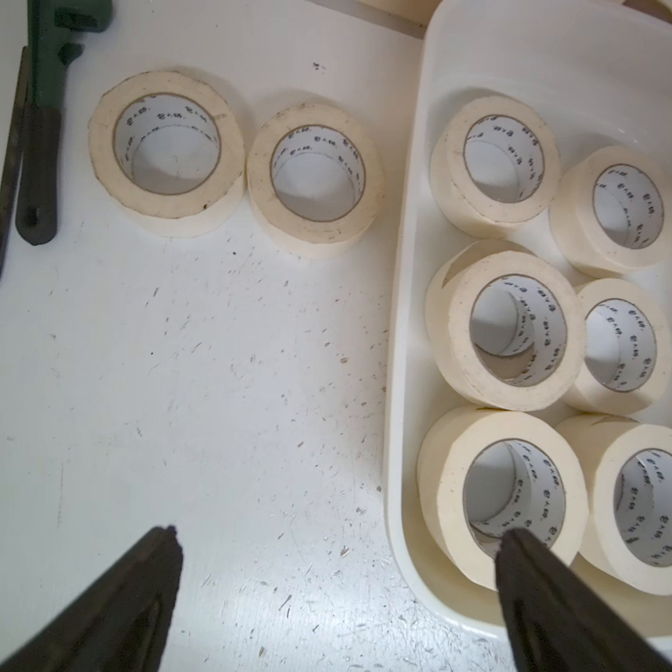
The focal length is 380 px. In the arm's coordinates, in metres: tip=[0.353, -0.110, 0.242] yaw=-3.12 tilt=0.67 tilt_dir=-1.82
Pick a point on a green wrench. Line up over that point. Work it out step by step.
Green wrench: pixel (50, 88)
Where the gripper would land: (284, 446)
Gap right in the picture ≈ -0.197 m
Gap up in the picture ≈ 0.274 m
Picture right, in the arm's axes = (cos(yaw), sin(yaw)) = (cos(-3.12), sin(-3.12)) = (-1.000, -0.022)
Picture up, in the arm's axes = (-sin(yaw), cos(yaw)) = (0.022, -1.000)
Move = gap right × picture right + gap up × picture up = -0.197 × (-1.000, -0.022) + 0.274 × (0.022, -1.000) = (0.203, -0.270) m
New position = tip + move = (0.353, -0.110) + (0.203, -0.270) = (0.556, -0.380) m
Length of the move = √(0.203² + (-0.270)²) = 0.338 m
Lined up before the move (within 0.02 m)? 0.338 ≥ 0.02, so no
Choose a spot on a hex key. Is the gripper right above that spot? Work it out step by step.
Hex key: pixel (8, 191)
Where the gripper would land: (284, 446)
Gap right in the picture ≈ -0.224 m
Gap up in the picture ≈ 0.192 m
Picture right, in the arm's axes = (cos(yaw), sin(yaw)) = (cos(-3.12), sin(-3.12)) = (-1.000, -0.022)
Picture up, in the arm's axes = (-sin(yaw), cos(yaw)) = (0.022, -1.000)
Move = gap right × picture right + gap up × picture up = -0.224 × (-1.000, -0.022) + 0.192 × (0.022, -1.000) = (0.228, -0.187) m
New position = tip + move = (0.353, -0.110) + (0.228, -0.187) = (0.581, -0.297) m
Length of the move = √(0.228² + (-0.187)²) = 0.295 m
Lined up (within 0.02 m)? 0.295 ≥ 0.02, so no
